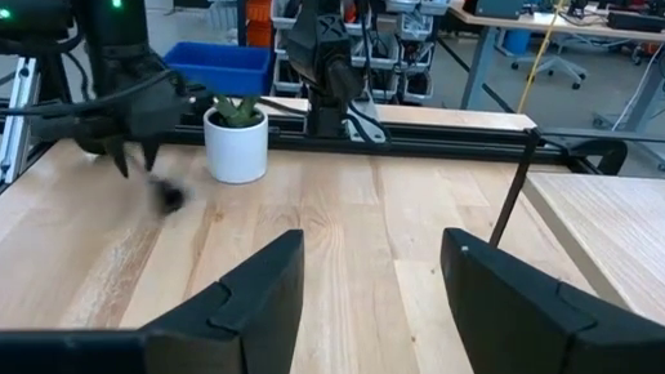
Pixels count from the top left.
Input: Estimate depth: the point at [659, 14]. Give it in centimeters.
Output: The point at [659, 14] sits about 216.4 centimeters away.
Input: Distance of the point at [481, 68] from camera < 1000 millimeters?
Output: No.
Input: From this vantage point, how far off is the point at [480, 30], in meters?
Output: The camera is 2.275 meters from the point at [480, 30].
